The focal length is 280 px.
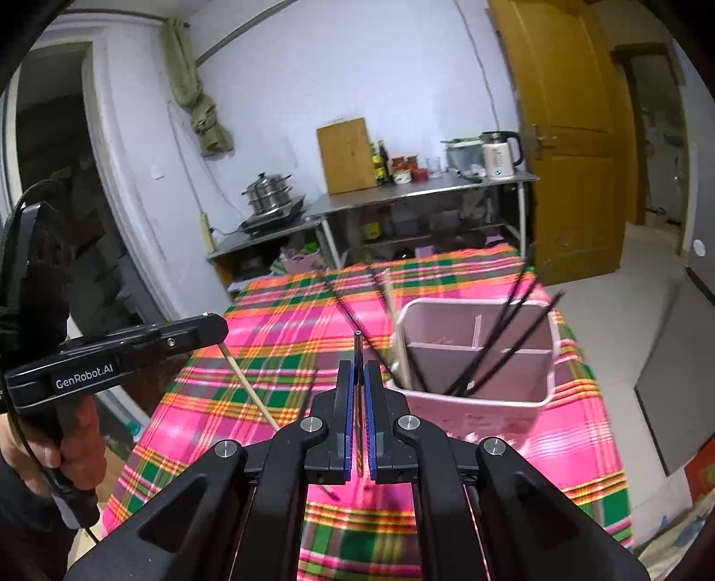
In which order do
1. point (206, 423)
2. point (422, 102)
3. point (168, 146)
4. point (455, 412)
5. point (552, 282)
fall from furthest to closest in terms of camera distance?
point (552, 282) → point (422, 102) → point (168, 146) → point (206, 423) → point (455, 412)

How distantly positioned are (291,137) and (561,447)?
1837mm

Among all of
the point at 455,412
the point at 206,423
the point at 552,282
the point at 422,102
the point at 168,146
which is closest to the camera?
the point at 455,412

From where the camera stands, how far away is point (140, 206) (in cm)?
99.6

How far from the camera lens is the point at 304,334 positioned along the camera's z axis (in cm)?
50.9

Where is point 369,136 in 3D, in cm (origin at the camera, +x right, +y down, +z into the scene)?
(8.9, -97.3, 142.7)

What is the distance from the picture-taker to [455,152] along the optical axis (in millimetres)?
1289

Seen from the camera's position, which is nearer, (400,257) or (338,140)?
(338,140)

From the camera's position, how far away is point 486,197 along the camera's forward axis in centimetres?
140.4

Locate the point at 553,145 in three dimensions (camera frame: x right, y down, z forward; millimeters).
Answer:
(1020, -799, 971)

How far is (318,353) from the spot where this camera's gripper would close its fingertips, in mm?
338

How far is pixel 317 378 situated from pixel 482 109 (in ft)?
5.612

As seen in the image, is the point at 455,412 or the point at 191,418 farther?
the point at 191,418

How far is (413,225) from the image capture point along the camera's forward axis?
61.97 inches

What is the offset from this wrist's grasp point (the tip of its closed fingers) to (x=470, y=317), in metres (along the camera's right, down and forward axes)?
(0.116, -0.020, 0.132)

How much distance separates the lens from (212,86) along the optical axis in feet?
4.066

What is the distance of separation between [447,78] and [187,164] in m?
1.609

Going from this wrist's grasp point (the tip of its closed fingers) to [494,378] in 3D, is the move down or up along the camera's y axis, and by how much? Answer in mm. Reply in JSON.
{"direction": "down", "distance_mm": 37}

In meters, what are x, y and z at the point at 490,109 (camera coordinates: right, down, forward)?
(0.820, -1.151, 1.213)

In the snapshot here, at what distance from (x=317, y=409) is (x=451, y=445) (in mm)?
47

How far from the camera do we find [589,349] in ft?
3.204

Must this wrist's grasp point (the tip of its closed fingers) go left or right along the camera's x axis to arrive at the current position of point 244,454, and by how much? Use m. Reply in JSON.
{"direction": "left", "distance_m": 0.033}

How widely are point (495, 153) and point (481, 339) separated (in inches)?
45.58

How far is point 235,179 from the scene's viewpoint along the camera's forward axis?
163.8 centimetres

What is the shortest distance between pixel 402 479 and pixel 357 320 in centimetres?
43.2

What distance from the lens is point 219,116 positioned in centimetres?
137.6

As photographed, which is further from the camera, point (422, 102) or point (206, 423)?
point (422, 102)
